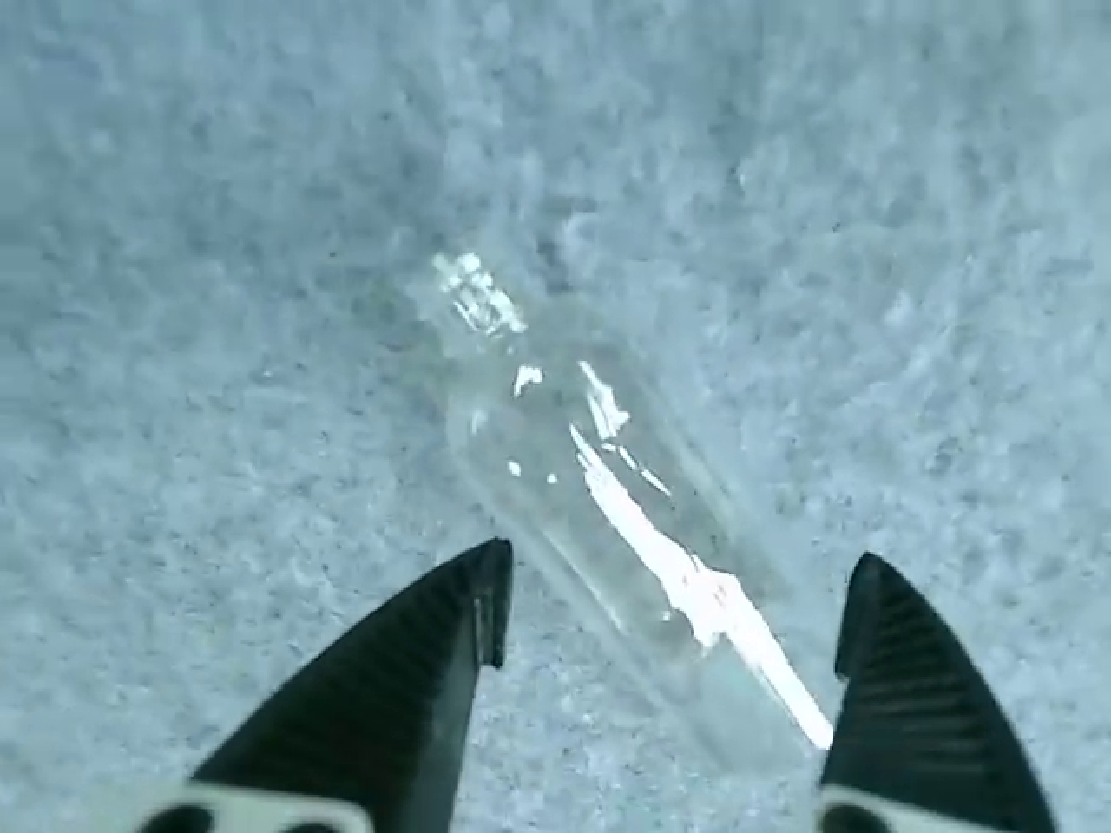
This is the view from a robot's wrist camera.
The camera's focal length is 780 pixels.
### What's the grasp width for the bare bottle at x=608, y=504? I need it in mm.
Approximately 44 millimetres

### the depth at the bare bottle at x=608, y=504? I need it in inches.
Approximately 6.6 inches

